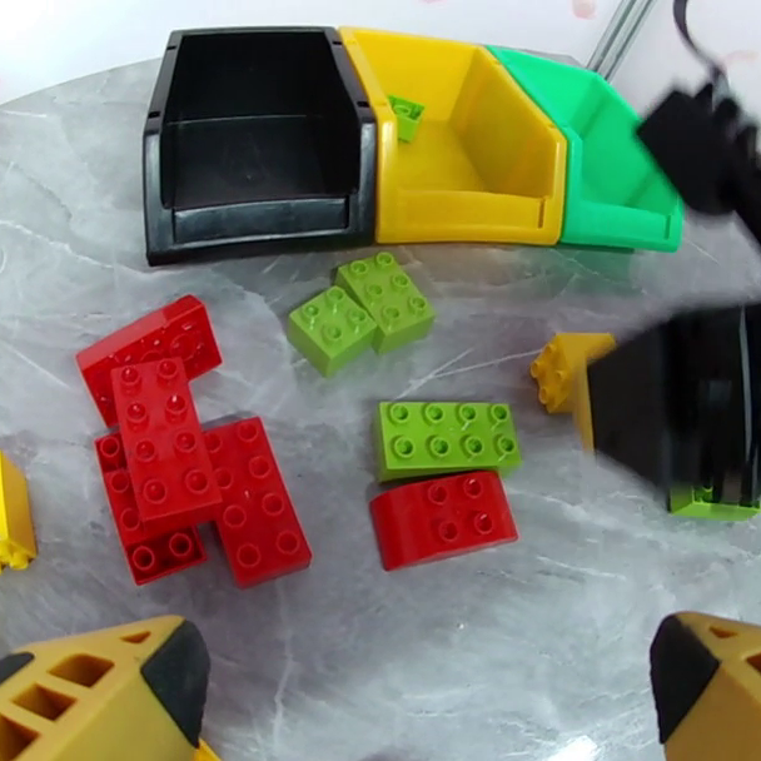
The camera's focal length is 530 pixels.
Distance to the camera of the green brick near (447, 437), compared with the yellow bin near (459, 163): closer.
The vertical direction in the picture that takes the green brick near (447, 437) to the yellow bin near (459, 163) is up.
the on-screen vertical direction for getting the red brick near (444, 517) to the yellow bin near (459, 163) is up
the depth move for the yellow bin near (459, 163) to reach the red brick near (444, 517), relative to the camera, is closer
